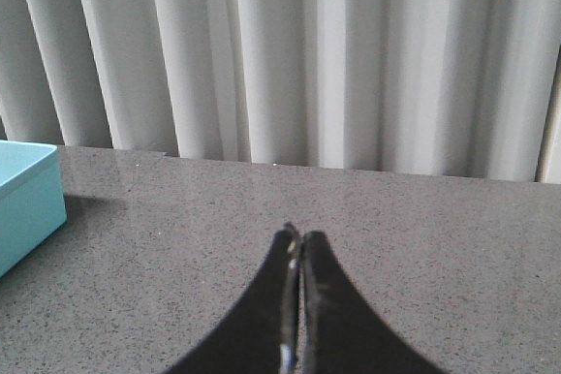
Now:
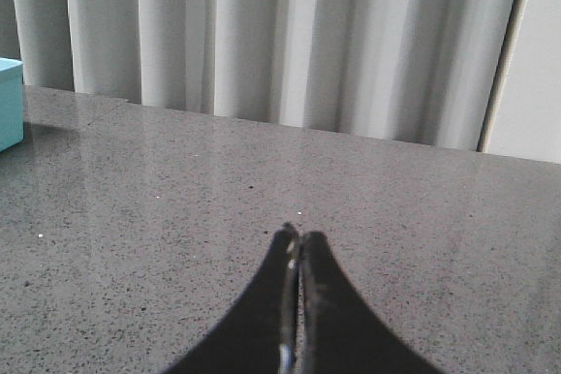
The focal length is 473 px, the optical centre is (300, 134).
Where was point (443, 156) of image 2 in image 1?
[496, 189]
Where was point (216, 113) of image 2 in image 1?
[254, 160]
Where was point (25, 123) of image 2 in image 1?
[68, 198]
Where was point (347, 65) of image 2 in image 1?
[385, 99]
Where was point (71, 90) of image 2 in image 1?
[109, 147]
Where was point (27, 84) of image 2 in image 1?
[67, 145]
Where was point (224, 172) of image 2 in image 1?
[267, 241]
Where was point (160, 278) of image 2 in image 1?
out of view
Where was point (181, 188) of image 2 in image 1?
[226, 267]
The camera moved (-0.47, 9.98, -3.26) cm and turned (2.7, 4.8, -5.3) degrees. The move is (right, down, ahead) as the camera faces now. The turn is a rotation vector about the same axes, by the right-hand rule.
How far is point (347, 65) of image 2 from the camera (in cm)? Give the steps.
In image 1: (385, 99)
Lens distortion: small
With the camera's turn undone = (385, 99) rotated by (-2.7, -4.8, 5.3) degrees = (346, 128)
Shift in y = 128 - 65 = 63 px
Pixels from centre = 128 - 134 = -6 px
Depth = (focal length * move down - pixels from centre * move ahead) / shift = (473 * 9.98 - (-6) * (-3.26)) / 63 = (4720.54 - 19.56) / 63 = 4700.98 / 63 = 74.6 cm
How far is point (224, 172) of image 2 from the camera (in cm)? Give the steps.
In image 1: (267, 241)
Lens distortion: small
With the camera's turn undone = (267, 241) rotated by (-2.7, -4.8, 5.3) degrees = (215, 260)
Shift in y = 260 - 172 = 88 px
Pixels from centre = 260 - 134 = 126 px
Depth = (focal length * move down - pixels from centre * move ahead) / shift = (473 * 9.98 - 126 * (-3.26)) / 88 = (4720.54 - (-410.76)) / 88 = 5131.3 / 88 = 58.3 cm
